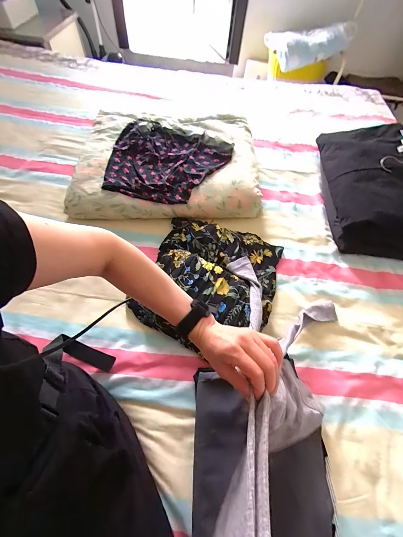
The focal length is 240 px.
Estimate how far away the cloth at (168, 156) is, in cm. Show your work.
Edge pixels: (118, 136), (227, 163)
Actual size ≈ 36.0 cm
Size in the image = √((227 - 118)² + (163 - 136)²) = 112 px
Depth = focal length × actual size / size in the image = 240 × 36.0 / 112 = 77.1 cm
